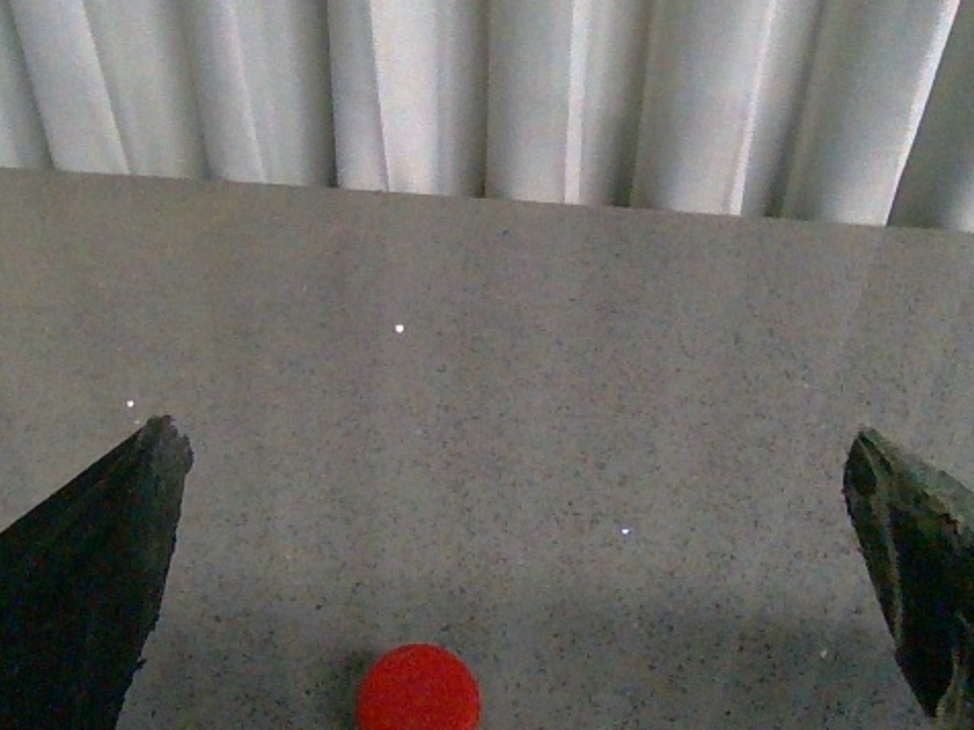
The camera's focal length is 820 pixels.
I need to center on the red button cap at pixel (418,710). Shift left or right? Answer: left
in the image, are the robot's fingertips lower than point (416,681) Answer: no
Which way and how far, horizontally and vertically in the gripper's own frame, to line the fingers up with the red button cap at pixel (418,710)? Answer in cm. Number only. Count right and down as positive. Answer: -1.3, 16.7
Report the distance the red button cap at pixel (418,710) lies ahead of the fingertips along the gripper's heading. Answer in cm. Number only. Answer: 7.0
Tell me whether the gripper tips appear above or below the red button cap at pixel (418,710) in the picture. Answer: above
